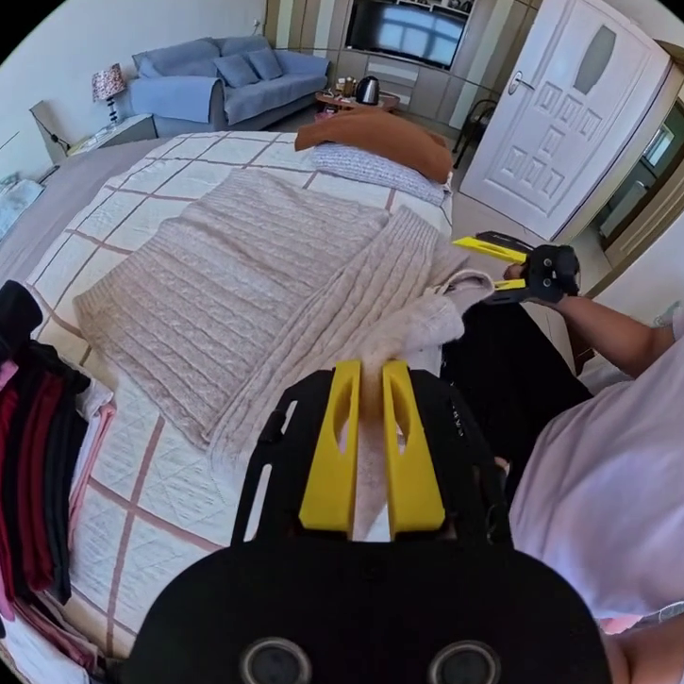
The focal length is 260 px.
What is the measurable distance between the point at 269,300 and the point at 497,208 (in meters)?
2.278

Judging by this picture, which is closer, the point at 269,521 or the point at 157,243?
the point at 269,521

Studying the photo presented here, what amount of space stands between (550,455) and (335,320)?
0.384 metres

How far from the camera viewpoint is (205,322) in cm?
34.2

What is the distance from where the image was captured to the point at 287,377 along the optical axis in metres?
0.299

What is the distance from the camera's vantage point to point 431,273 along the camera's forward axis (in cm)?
43.5

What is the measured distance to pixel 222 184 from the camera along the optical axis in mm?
532

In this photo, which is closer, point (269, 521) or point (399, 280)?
point (269, 521)

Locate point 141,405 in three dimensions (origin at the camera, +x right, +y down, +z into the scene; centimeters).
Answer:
(-26.6, 7.7, 28.7)

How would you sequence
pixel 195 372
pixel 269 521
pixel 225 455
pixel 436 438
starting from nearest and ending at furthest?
pixel 269 521 < pixel 436 438 < pixel 225 455 < pixel 195 372

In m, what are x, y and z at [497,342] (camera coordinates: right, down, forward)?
(0.298, -0.004, 0.453)

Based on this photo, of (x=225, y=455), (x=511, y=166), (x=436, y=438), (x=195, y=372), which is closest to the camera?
(x=436, y=438)

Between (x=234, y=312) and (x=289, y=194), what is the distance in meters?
0.305

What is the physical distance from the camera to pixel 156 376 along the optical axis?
0.964ft

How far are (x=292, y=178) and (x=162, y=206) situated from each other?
1.039 ft

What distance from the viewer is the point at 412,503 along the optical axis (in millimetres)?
61

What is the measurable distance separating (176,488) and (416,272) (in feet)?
1.490

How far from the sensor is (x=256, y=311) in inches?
14.01

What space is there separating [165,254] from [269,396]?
1.158 feet

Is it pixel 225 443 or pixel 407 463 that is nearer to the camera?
pixel 407 463

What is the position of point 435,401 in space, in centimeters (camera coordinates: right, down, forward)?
(3.5, 2.2, 9.2)

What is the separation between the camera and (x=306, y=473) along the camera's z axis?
2.80 inches

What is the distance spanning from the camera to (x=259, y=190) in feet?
1.683
